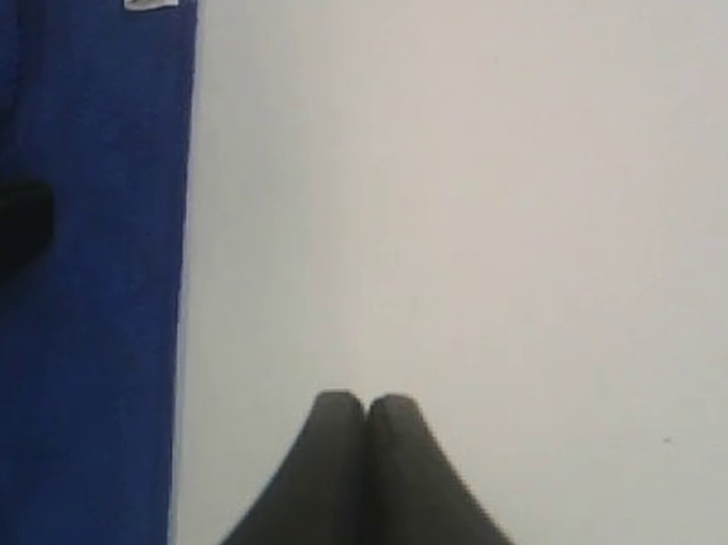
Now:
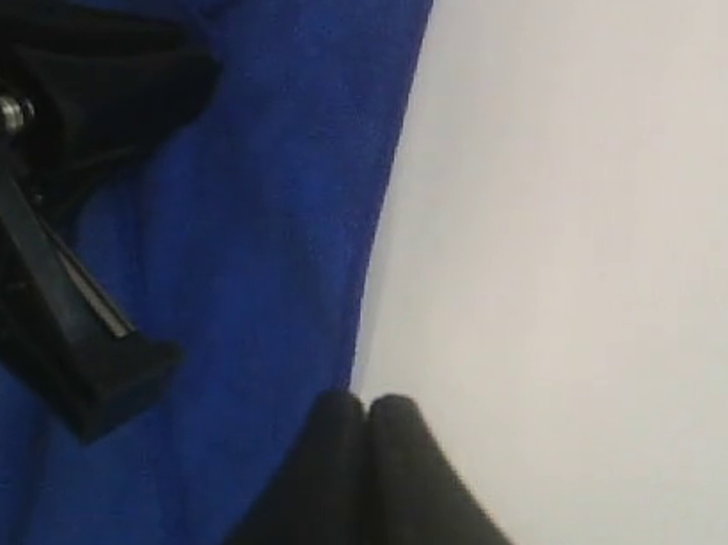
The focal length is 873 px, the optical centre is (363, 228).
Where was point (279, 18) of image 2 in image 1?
[55, 125]
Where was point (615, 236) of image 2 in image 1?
[392, 268]
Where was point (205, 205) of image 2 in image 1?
[15, 317]
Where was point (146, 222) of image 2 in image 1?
out of view
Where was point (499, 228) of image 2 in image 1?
[291, 281]
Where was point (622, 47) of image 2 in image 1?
[366, 92]
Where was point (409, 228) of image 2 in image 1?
[210, 298]
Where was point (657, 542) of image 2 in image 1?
hidden
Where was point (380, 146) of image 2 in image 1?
[169, 227]
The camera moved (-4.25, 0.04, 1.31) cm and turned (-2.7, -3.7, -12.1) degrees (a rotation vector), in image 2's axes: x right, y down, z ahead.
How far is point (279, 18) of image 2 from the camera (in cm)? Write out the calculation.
In image 1: (55, 125)
Lens distortion: small
Without the rotation = (55, 125) rotated by (2.7, 3.7, 12.1) degrees = (147, 30)
Parallax in x = 147 - 279 = -132 px
Pixels from centre = 147 - 363 = -216 px
Depth = (focal length * move right - pixels from centre * move ahead) / parallax = (873 * (-4.25) - (-216) * 1.31) / (-132) = (-3710.25 - (-282.96)) / (-132) = -3427.29 / (-132) = 26.0 cm
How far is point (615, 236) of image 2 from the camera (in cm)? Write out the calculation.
In image 1: (392, 268)
Lens distortion: small
Without the rotation = (392, 268) rotated by (2.7, 3.7, 12.1) degrees = (443, 238)
Parallax in x = 443 - 615 = -172 px
Pixels from centre = 443 - 363 = 80 px
Depth = (focal length * move right - pixels from centre * move ahead) / parallax = (873 * (-4.25) - 80 * 1.31) / (-172) = (-3710.25 - 104.8) / (-172) = -3815.05 / (-172) = 22.2 cm
